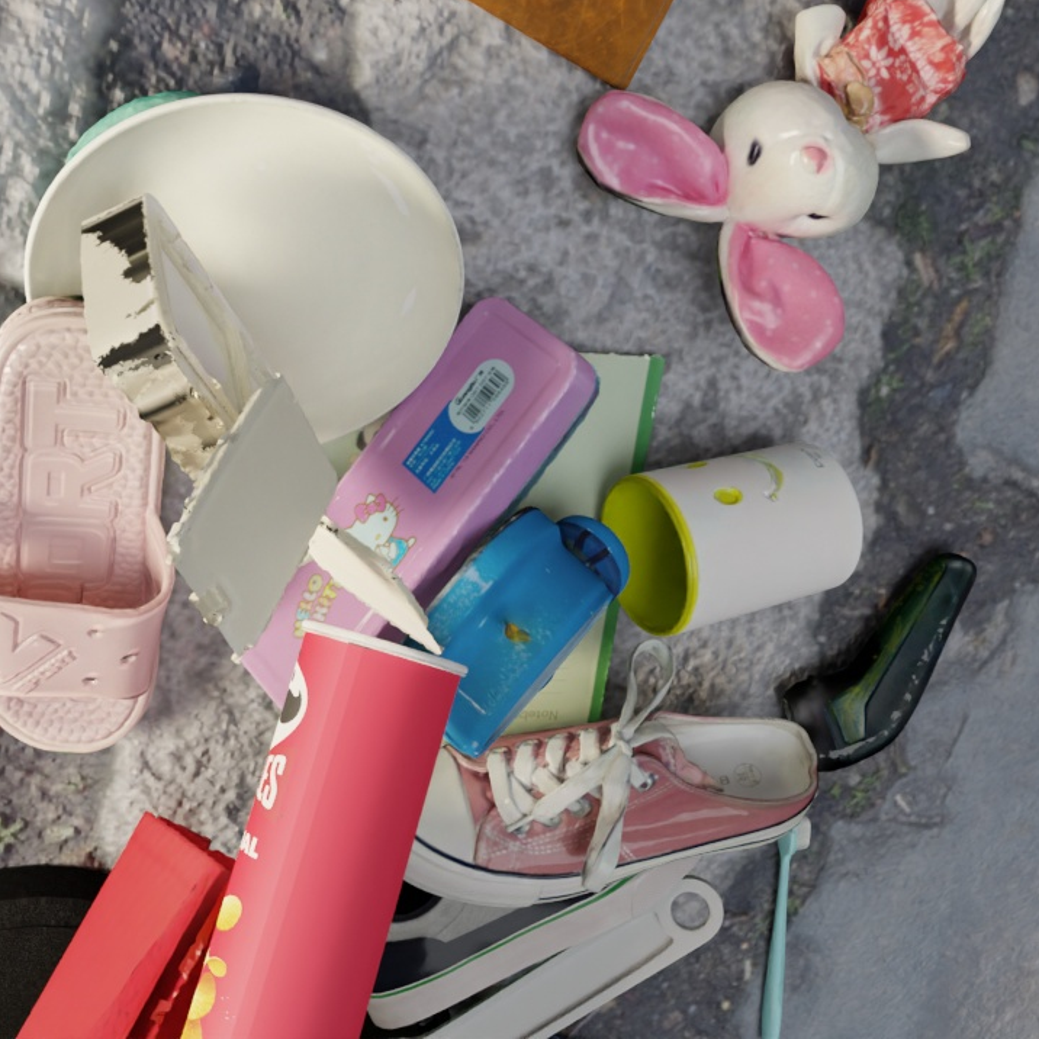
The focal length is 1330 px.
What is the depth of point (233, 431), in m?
0.462
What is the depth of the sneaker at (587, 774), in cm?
67.9
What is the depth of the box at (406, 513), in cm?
63.2
